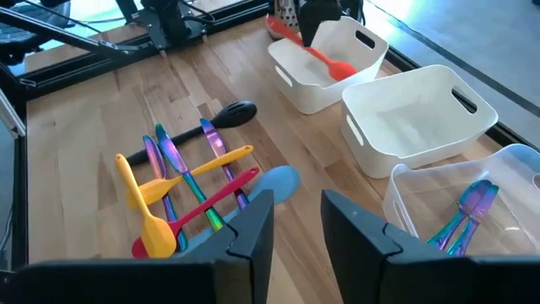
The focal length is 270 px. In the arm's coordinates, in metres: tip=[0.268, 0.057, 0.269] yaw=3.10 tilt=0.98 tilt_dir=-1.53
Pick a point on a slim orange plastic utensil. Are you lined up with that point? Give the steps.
Slim orange plastic utensil: pixel (158, 237)
Going straight down, the gripper lands at: (309, 296)
Offset right in the image ≈ -0.195 m
Offset up in the image ≈ 0.066 m
Image right, in the arm's axes = (cos(yaw), sin(yaw)) = (cos(3.10), sin(3.10)) = (-0.999, 0.042)
Image up, in the arm's axes = (-sin(yaw), cos(yaw)) = (-0.042, -0.999)
Move = offset right × image right + offset up × image up = -0.195 × (-0.999, 0.042) + 0.066 × (-0.042, -0.999) = (0.192, -0.074) m
Goal = tip + move = (0.268, 0.057) + (0.192, -0.074) = (0.460, -0.017) m
Distance to move = √(0.192² + (-0.074)²) = 0.206 m
Lined up (within 0.02 m)? 0.206 ≥ 0.02, so no
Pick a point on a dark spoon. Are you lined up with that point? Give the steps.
Dark spoon: pixel (239, 112)
Going straight down, the gripper lands at: (309, 296)
Offset right in the image ≈ -0.111 m
Offset up in the image ≈ 0.308 m
Image right, in the arm's axes = (cos(yaw), sin(yaw)) = (cos(3.10), sin(3.10)) = (-0.999, 0.042)
Image up, in the arm's axes = (-sin(yaw), cos(yaw)) = (-0.042, -0.999)
Move = offset right × image right + offset up × image up = -0.111 × (-0.999, 0.042) + 0.308 × (-0.042, -0.999) = (0.098, -0.312) m
Goal = tip + move = (0.268, 0.057) + (0.098, -0.312) = (0.366, -0.255) m
Distance to move = √(0.098² + (-0.312)²) = 0.327 m
Lined up (within 0.02 m)? 0.327 ≥ 0.02, so no
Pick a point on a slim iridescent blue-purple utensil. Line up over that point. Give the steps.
Slim iridescent blue-purple utensil: pixel (216, 143)
Going straight down, the gripper lands at: (309, 296)
Offset right in the image ≈ -0.146 m
Offset up in the image ≈ 0.238 m
Image right, in the arm's axes = (cos(yaw), sin(yaw)) = (cos(3.10), sin(3.10)) = (-0.999, 0.042)
Image up, in the arm's axes = (-sin(yaw), cos(yaw)) = (-0.042, -0.999)
Move = offset right × image right + offset up × image up = -0.146 × (-0.999, 0.042) + 0.238 × (-0.042, -0.999) = (0.136, -0.244) m
Goal = tip + move = (0.268, 0.057) + (0.136, -0.244) = (0.404, -0.187) m
Distance to move = √(0.136² + (-0.244)²) = 0.279 m
Lined up before moving (within 0.02 m)? 0.279 ≥ 0.02, so no
